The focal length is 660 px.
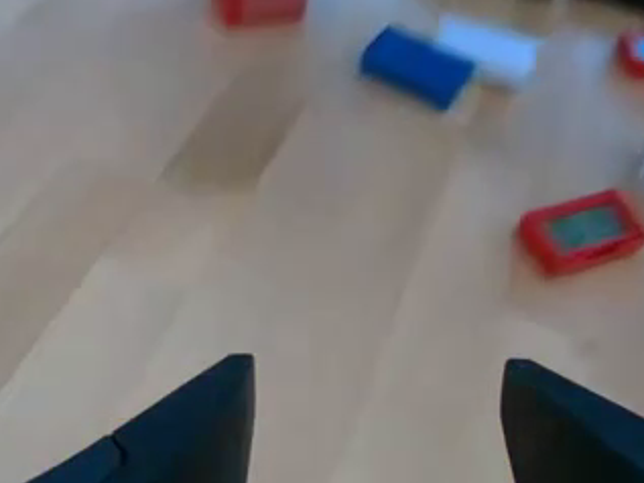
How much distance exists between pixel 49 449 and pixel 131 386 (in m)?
0.040

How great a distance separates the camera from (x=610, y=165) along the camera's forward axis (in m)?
0.396

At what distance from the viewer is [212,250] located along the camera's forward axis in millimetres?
322

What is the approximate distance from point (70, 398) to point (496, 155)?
0.266 m

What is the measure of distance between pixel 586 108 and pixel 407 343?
22.2 cm

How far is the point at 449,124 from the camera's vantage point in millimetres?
400

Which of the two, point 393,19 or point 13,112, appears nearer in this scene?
point 13,112

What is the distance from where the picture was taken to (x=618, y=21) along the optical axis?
49.2 centimetres

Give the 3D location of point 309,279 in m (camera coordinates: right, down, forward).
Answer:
(-0.006, 0.018, 0.320)

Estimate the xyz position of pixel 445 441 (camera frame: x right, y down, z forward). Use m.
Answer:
(0.053, 0.086, 0.278)

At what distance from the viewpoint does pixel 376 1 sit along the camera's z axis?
0.468m

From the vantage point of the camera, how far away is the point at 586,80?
0.444m

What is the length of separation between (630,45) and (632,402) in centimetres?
26.7

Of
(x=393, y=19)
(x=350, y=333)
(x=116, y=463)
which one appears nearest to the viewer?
(x=116, y=463)

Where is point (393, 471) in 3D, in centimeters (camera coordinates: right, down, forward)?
(2.9, 9.5, 26.7)

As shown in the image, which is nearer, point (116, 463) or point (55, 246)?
point (116, 463)

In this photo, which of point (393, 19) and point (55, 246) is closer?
point (55, 246)

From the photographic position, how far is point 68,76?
384 millimetres

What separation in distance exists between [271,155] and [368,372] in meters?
0.138

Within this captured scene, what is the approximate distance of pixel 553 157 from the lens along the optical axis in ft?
1.294

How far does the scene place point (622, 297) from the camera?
0.337 m

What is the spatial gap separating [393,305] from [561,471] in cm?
23.3

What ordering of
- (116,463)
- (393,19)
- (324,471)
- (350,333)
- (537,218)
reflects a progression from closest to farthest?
1. (116,463)
2. (324,471)
3. (350,333)
4. (537,218)
5. (393,19)
